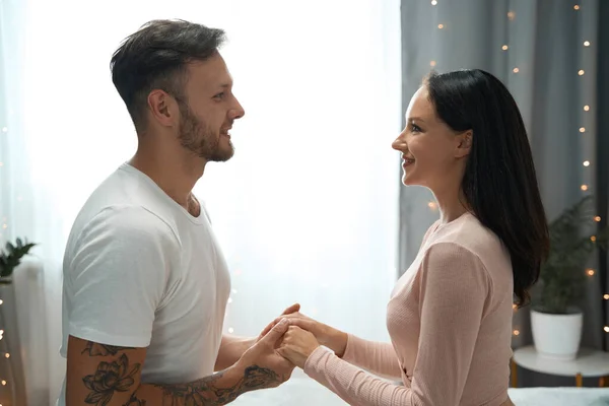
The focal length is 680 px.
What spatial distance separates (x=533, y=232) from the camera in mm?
1577

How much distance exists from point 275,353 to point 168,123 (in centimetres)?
62

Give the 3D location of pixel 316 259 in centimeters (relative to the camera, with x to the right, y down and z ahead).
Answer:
(6, 28, 336)

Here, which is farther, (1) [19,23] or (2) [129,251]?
(1) [19,23]

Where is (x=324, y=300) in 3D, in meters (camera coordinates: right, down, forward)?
(0.10, 0.49, 3.38)

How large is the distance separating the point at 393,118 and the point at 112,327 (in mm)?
2235

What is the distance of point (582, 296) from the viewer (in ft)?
10.7

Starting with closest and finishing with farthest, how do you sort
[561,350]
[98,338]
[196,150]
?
1. [98,338]
2. [196,150]
3. [561,350]

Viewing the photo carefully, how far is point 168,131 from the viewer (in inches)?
61.5

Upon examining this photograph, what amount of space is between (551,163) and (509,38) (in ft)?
2.09

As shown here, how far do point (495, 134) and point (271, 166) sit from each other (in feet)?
6.13

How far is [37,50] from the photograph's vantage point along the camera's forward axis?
3.30 m

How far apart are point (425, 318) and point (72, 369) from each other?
28.8 inches

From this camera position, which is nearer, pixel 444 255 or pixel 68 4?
pixel 444 255

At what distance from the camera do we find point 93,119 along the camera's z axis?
3.32m

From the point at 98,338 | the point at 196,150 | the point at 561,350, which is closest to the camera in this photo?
the point at 98,338

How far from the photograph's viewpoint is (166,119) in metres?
1.55

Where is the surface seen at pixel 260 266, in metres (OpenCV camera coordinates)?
(-0.22, 0.31, 3.37)

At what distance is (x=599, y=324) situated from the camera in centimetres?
329

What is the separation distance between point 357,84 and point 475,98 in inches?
68.3

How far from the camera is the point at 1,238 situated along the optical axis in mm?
3354

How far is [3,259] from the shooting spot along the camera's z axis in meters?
2.98
